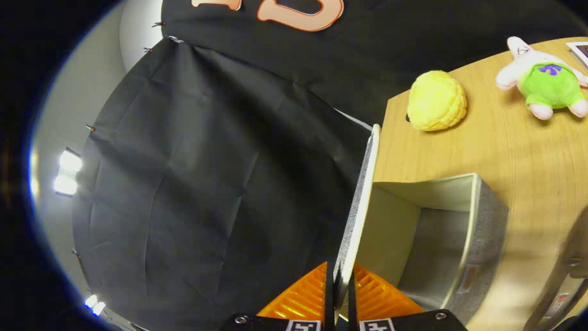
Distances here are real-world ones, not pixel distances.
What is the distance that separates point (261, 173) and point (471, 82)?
87.5 centimetres

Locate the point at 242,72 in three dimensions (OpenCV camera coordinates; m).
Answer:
(-0.274, -0.517, 0.924)

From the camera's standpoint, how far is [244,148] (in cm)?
92.2

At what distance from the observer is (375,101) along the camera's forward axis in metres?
0.934

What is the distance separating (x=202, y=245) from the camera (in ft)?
2.678

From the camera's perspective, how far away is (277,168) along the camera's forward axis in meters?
0.949

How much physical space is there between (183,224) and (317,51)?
1003mm

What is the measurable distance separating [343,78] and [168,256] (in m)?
1.223

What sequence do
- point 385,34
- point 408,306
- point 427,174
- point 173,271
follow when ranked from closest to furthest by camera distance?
point 408,306, point 427,174, point 385,34, point 173,271

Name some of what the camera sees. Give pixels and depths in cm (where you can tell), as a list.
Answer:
- yellow plush [436, 100]: 36.9 cm
- wooden table [539, 148]
- pink-and-green plush toy [545, 83]
- dark shoe [571, 270]
- grey storage box [468, 220]

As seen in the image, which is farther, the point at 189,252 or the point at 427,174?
the point at 189,252

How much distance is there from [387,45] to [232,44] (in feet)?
2.236

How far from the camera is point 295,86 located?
98.9 centimetres

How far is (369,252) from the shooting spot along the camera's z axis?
0.318 meters

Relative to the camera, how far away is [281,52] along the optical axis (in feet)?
2.651

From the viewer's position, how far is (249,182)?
912 millimetres

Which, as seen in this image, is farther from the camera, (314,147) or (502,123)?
(314,147)

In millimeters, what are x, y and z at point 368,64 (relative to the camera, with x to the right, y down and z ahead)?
(274, -472, 720)
